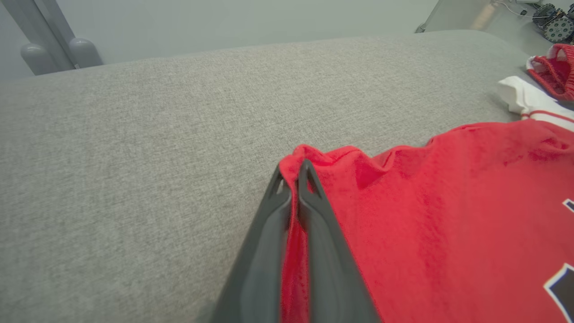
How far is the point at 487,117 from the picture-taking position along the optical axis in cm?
19.0

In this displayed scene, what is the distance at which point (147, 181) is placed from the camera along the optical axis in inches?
4.25

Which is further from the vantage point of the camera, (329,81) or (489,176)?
(329,81)

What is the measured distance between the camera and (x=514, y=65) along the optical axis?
11.63 inches

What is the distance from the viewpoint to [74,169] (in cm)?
10.6

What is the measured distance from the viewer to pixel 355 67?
213 mm

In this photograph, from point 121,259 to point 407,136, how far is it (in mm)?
178

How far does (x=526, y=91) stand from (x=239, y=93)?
0.27 m

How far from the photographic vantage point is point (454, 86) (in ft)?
0.71

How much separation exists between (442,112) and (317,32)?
46.3 cm

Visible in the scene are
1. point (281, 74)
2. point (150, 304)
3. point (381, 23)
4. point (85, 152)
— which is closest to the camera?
point (150, 304)

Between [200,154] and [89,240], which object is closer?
[89,240]

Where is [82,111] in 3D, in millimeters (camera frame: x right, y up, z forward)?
(-128, 27, 132)

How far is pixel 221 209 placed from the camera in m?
0.10

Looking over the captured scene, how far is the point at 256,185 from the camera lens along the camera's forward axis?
11.5 centimetres

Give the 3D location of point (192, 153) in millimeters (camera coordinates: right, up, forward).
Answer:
(-53, 1, 122)

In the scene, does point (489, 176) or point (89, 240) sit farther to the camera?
point (489, 176)

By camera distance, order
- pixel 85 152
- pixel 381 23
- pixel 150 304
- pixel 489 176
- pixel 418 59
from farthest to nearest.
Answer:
pixel 381 23 → pixel 418 59 → pixel 489 176 → pixel 85 152 → pixel 150 304

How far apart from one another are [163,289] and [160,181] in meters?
0.05

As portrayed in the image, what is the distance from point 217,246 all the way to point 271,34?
518 millimetres

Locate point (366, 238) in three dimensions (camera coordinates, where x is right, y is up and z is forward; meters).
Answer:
(0.038, -0.040, 0.104)

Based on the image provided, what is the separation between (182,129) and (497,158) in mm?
209

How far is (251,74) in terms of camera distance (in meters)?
0.18
